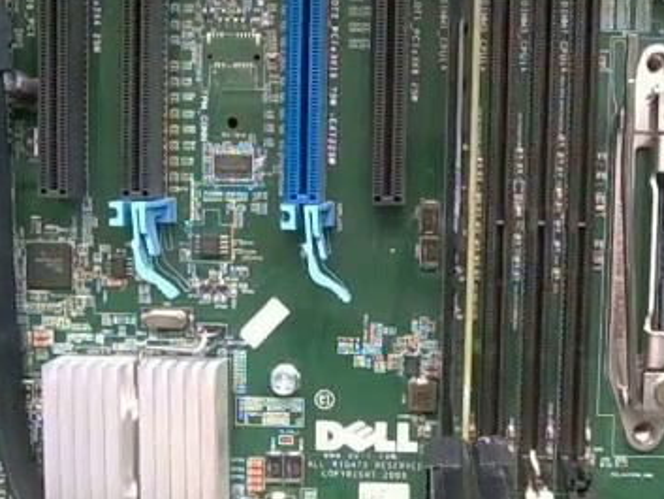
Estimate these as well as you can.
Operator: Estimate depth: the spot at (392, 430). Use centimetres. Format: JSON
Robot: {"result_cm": 19.4}
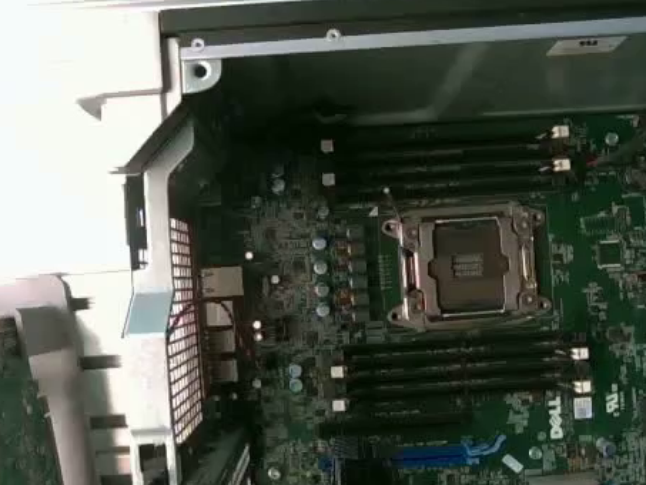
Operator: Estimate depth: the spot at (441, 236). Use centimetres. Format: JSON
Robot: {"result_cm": 35.3}
